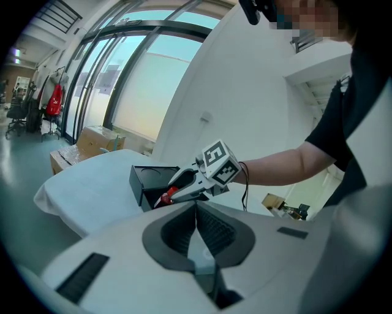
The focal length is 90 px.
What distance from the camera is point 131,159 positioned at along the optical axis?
1.749ft

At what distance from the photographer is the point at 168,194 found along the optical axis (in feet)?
0.795

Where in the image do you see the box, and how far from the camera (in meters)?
[144,184], 0.277 meters

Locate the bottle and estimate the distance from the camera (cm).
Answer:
[165,198], 23.5 cm

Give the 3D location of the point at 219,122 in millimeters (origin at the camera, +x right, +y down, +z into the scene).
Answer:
(229, -337, 887)

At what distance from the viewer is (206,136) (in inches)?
35.85

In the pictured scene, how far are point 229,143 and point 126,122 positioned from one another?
146.1cm

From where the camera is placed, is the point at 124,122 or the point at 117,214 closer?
the point at 117,214

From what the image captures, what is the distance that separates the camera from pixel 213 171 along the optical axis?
0.183 m

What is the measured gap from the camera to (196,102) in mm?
832

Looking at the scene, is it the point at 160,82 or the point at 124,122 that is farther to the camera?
the point at 124,122

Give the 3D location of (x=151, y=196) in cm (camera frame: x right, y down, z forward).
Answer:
(-15.0, 13.3, 28.0)

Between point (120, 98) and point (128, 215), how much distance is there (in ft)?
5.362

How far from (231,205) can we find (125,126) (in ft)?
5.299

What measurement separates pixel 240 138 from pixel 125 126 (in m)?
1.576

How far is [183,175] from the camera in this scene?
0.908 ft

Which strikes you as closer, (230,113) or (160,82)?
(230,113)

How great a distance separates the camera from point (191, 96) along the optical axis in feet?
2.673

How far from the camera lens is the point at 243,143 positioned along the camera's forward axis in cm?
94.4
